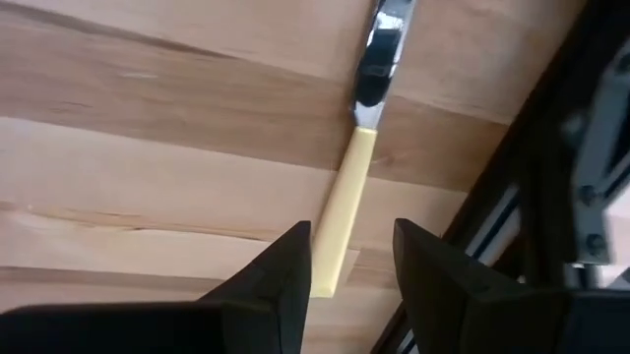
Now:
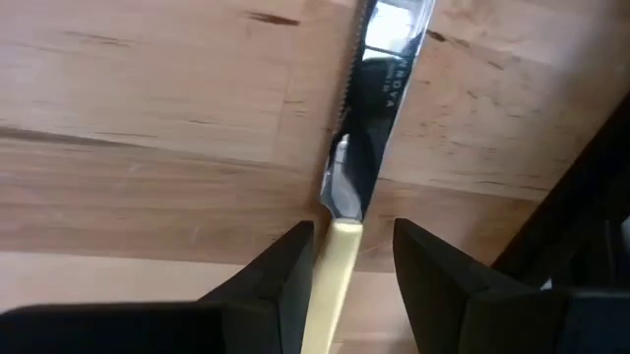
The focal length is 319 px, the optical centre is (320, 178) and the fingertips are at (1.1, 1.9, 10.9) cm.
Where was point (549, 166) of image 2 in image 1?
[513, 95]
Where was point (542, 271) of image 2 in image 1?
[509, 180]
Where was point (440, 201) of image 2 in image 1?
[437, 119]
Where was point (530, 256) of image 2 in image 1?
[502, 168]
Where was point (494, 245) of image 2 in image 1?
[477, 162]
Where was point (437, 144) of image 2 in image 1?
[435, 71]
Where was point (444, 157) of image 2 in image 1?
[440, 83]
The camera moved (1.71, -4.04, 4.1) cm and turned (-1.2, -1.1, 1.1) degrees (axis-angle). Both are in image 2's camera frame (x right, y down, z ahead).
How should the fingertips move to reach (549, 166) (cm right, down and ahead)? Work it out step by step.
In image 1: (513, 95)
Lens distortion: small
Corrected for the turn = (513, 95) rotated by (1.2, 1.1, -1.1) degrees = (521, 83)
Disparity in y = 83 − 166 = -83 px
Pixels from centre = 83 − 178 = -95 px
Depth = (focal length × move down − pixels from centre × move ahead) ÷ disparity = (319 × (-4.04) − (-95) × 4.1) ÷ (-83) = (-1288.76 − (-389.5)) ÷ (-83) = -899.26 ÷ (-83) = 10.8 cm
Right of the camera ≈ 7.9 cm
Down from the camera ≈ -0.4 cm
From the fingertips = (right, down, depth) − fingertips = (7.9, -0.4, 10.8) − (1.1, 1.9, 10.9) = (6.8, -2.3, -0.1) cm
Between the fingers? no
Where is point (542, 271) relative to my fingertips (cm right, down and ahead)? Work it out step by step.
In image 1: (509, 180)
Lens distortion: small
Corrected for the turn = (509, 180) rotated by (1.2, 1.1, -1.1) degrees = (517, 170)
Disparity in y = 170 − 271 = -101 px
Pixels from centre = 170 − 178 = -8 px
Depth = (focal length × move down − pixels from centre × move ahead) ÷ disparity = (319 × (-4.04) − (-8) × 4.1) ÷ (-101) = (-1288.76 − (-32.8)) ÷ (-101) = -1255.96 ÷ (-101) = 12.4 cm
Right of the camera ≈ 8.8 cm
Down from the camera ≈ 3.7 cm
From the fingertips = (right, down, depth) − fingertips = (8.8, 3.7, 12.4) − (1.1, 1.9, 10.9) = (7.7, 1.8, 1.5) cm
Between the fingers? no
